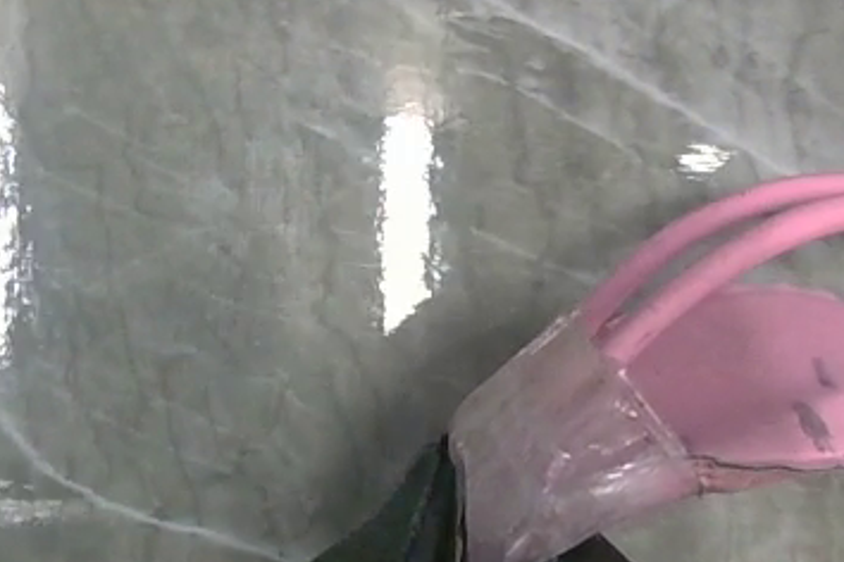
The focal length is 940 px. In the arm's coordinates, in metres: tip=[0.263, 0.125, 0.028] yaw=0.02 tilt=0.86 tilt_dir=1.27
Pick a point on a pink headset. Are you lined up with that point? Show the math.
Pink headset: pixel (699, 384)
Spot straight below the gripper: (465, 450)
Offset right in the picture ≈ 0.018 m
Offset up in the picture ≈ 0.017 m
Picture right, in the arm's axes = (cos(yaw), sin(yaw)) = (cos(0.02), sin(0.02)) = (1.000, 0.020)
Picture up, in the arm's axes = (-sin(yaw), cos(yaw)) = (-0.020, 1.000)
Move = offset right × picture right + offset up × picture up = 0.018 × (1.000, 0.020) + 0.017 × (-0.020, 1.000) = (0.018, 0.017) m
New position = tip + move = (0.263, 0.125) + (0.018, 0.017) = (0.281, 0.142) m
Length of the move = √(0.018² + 0.017²) = 0.025 m
Lined up (within 0.02 m)? 0.025 ≥ 0.02, so no
